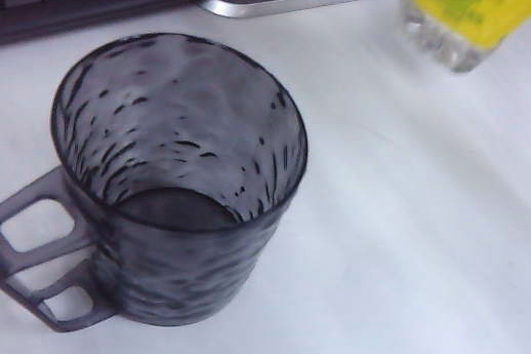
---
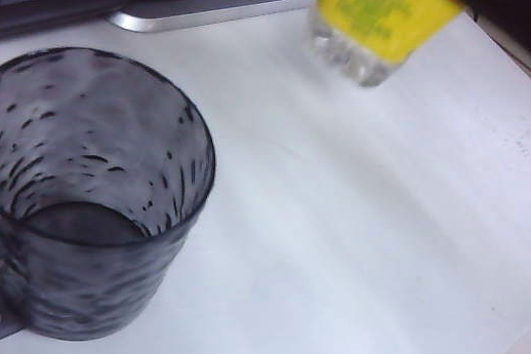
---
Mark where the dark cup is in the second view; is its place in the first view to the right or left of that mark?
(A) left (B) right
B
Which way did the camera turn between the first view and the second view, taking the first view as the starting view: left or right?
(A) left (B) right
B
